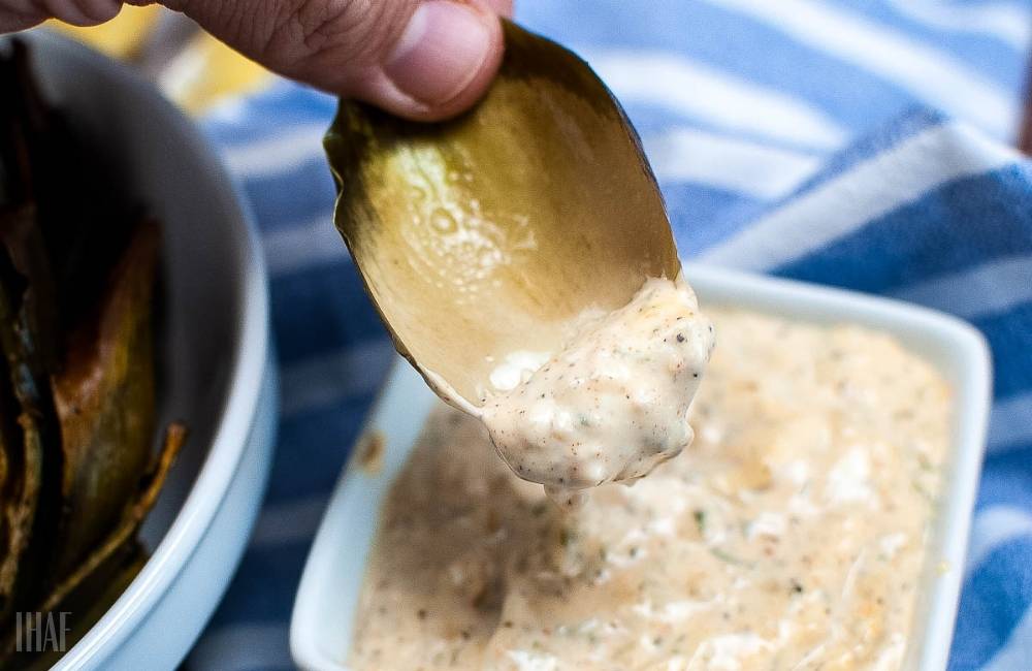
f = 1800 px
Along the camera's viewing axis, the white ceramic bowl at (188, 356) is 38.5 centimetres out.
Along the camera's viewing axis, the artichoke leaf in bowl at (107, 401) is 33.8 centimetres out.
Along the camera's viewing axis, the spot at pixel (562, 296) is 32.5 centimetres out.
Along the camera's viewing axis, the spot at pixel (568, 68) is 32.9 centimetres out.
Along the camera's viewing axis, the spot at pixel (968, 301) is 39.0 centimetres out.
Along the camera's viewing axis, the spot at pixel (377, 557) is 35.2 centimetres out.
